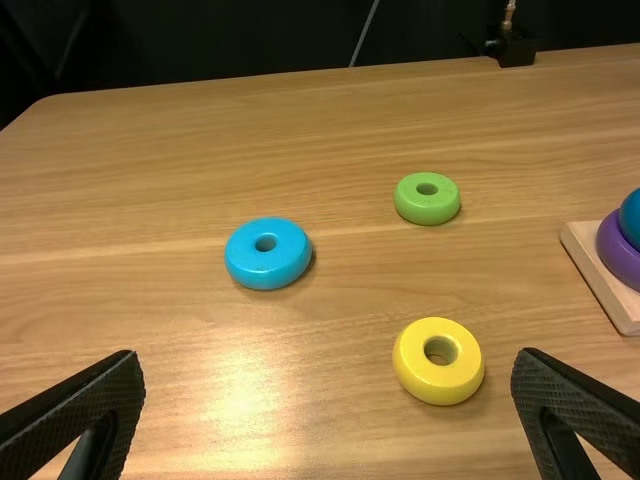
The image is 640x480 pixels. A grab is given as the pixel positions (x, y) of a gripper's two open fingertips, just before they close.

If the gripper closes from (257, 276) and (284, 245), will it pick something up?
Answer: No

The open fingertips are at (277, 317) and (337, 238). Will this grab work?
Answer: No

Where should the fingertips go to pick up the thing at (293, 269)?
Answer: [[213, 273], [323, 246]]

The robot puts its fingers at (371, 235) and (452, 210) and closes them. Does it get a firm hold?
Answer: No

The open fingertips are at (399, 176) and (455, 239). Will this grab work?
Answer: Yes

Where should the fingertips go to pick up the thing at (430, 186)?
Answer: [[380, 199], [472, 209]]

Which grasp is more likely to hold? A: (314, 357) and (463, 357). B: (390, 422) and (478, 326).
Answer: B

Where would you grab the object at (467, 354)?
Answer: [[376, 349], [500, 390]]

